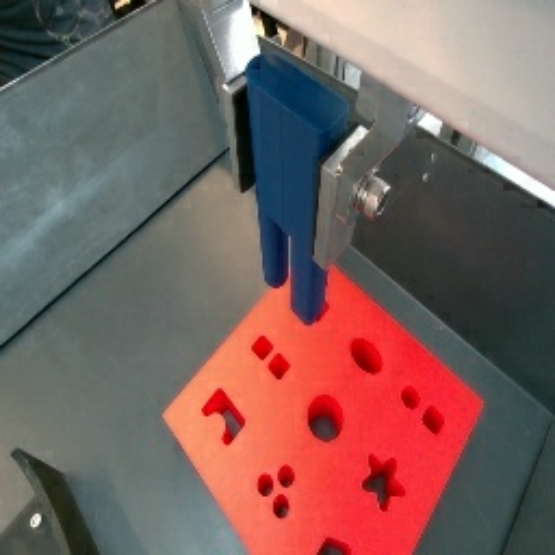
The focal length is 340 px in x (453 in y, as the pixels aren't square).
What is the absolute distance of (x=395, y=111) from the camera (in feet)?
0.31

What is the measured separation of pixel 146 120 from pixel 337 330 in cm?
39.1

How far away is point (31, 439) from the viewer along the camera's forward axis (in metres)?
0.39

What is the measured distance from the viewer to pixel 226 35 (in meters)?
0.12

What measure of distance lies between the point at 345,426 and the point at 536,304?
0.21 metres

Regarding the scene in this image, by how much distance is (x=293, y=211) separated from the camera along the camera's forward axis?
0.14m

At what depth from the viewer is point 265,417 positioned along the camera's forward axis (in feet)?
1.11

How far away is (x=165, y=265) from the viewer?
1.620ft

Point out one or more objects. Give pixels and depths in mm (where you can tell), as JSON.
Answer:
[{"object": "dark fixture", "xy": [44, 512]}, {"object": "red block", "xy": [302, 380], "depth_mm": 353}]

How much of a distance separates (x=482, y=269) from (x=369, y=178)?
32.5 cm

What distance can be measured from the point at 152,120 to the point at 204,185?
0.365ft

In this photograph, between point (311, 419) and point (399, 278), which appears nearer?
point (311, 419)

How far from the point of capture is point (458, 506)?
336 mm

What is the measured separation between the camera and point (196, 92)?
0.57 meters

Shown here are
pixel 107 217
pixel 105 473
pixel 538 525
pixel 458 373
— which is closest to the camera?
pixel 538 525

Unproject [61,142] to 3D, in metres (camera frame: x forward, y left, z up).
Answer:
(0.481, 0.301, 0.146)

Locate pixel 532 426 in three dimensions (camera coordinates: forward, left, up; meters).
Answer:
(0.367, -0.286, -0.122)

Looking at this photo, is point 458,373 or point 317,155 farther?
point 458,373
